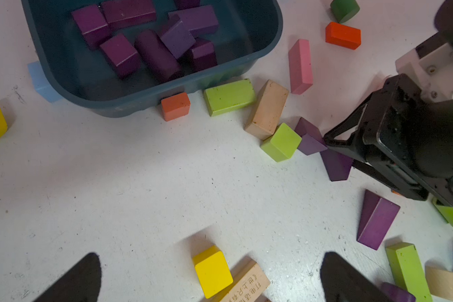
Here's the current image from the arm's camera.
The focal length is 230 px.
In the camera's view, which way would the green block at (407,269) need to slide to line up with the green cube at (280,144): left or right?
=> Left
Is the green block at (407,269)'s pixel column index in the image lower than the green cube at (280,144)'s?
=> No
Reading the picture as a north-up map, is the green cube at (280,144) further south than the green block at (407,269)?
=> No
